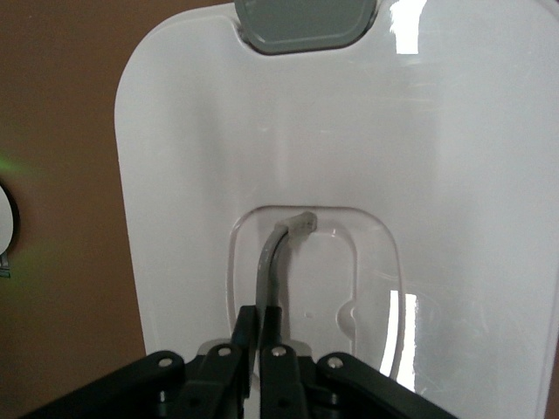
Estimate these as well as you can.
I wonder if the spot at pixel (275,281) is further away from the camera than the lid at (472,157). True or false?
false
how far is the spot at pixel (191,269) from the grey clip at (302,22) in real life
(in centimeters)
roughly 21.0 centimeters
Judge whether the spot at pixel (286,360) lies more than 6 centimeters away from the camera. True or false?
true
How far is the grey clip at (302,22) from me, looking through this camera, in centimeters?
roughly 22.1 centimeters
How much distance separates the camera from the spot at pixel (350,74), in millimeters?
roughly 227 millimeters
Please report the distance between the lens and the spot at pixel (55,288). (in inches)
roughly 20.5 inches
